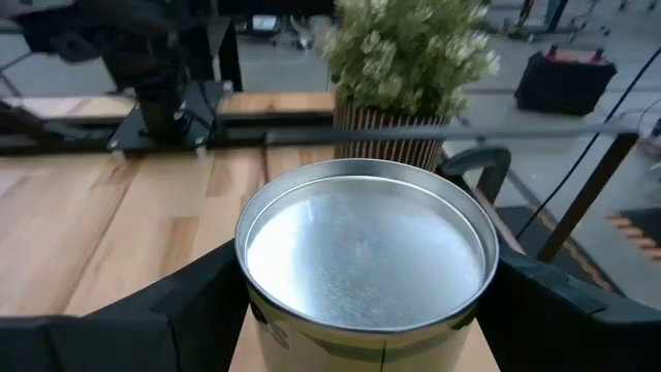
does the spot at pixel (449, 314) sit closer to the lens than the spot at pixel (511, 111) does
Yes.
How much distance separates the camera from the can near (364, 248), in cm? Digits only. Don't guess: give "null" if it isn't shown.
9.6
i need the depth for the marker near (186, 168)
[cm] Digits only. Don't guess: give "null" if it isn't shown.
null
From the camera, how far is the spot at pixel (115, 248), in cm? Digits only.
33.2
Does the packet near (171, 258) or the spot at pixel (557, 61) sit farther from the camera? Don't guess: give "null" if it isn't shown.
null
